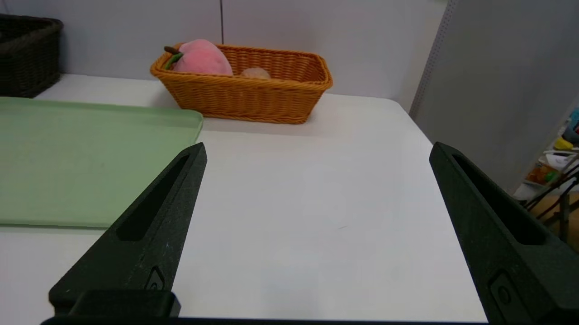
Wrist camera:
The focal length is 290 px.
1. Report the depth value at pixel (x=250, y=208). No need to be exact.
roughly 34 cm
2. Determine the distance from pixel (x=533, y=258) to pixel (x=14, y=225). No need to be exact.
roughly 40 cm
3. Pick the farther one: pixel (x=180, y=34) or pixel (x=14, y=225).
pixel (x=180, y=34)
4. Can you tell me whether pixel (x=349, y=98) or pixel (x=175, y=243) is closer to the camera?
pixel (x=175, y=243)
5. If you measured from the camera, would pixel (x=26, y=158) or pixel (x=533, y=258) be closer?
pixel (x=533, y=258)
